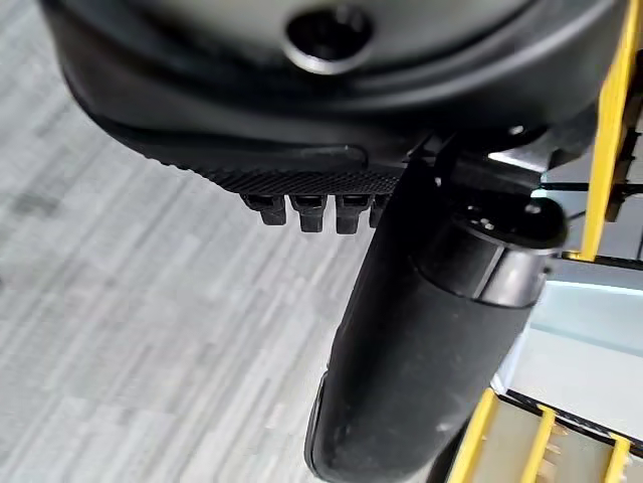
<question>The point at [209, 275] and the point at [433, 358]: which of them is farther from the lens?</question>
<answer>The point at [209, 275].</answer>
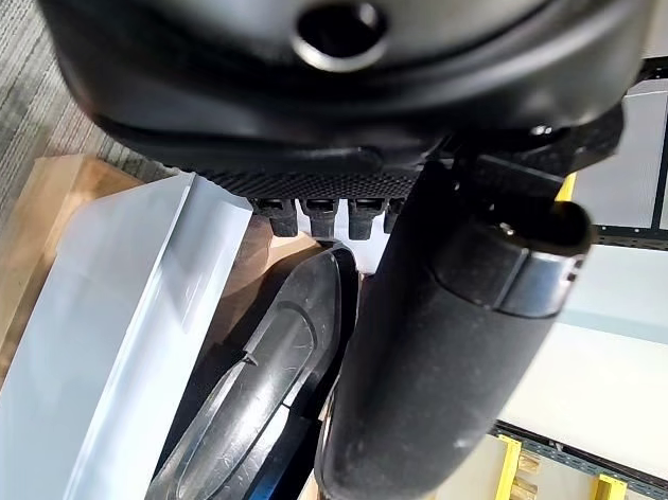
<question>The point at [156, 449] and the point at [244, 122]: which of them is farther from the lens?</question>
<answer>The point at [156, 449].</answer>
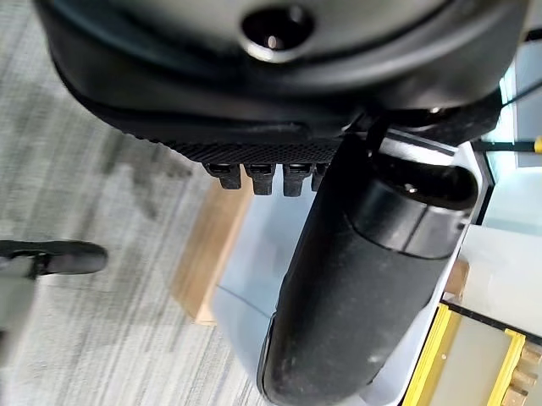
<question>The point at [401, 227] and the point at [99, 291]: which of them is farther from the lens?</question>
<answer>The point at [99, 291].</answer>
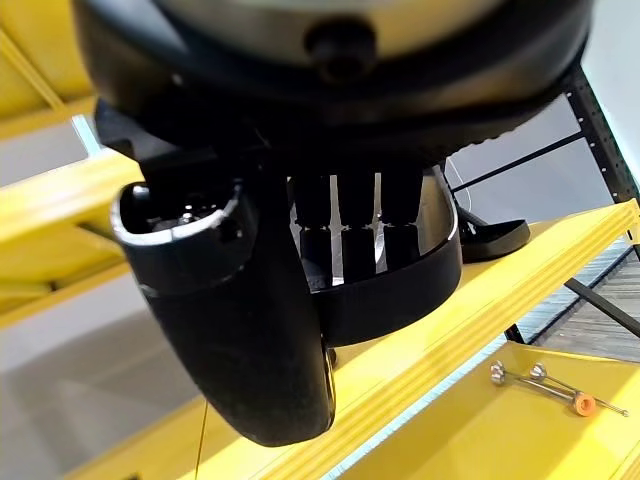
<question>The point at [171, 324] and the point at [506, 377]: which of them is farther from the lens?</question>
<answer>The point at [506, 377].</answer>
